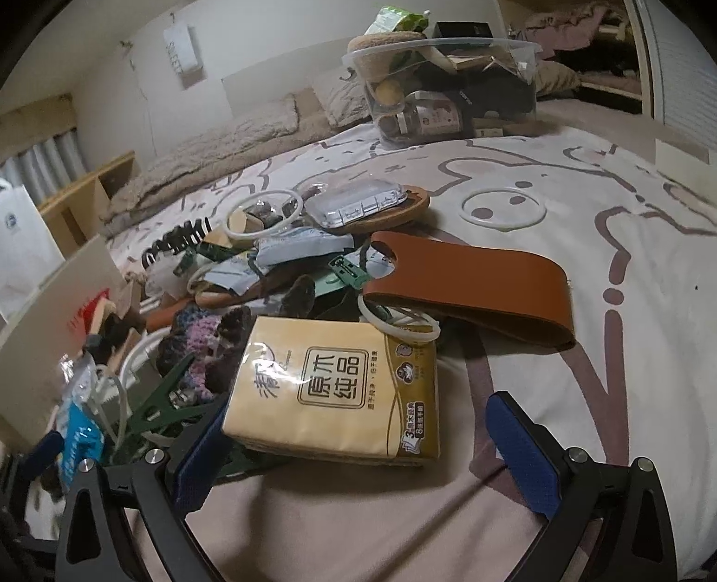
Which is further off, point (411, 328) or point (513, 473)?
point (411, 328)
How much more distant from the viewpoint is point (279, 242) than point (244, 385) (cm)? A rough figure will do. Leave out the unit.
10
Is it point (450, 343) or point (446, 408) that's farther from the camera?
point (450, 343)
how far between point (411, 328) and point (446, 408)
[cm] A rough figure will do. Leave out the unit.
4
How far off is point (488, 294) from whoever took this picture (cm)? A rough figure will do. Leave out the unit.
11
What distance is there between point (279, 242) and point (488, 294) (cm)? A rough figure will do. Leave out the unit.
14
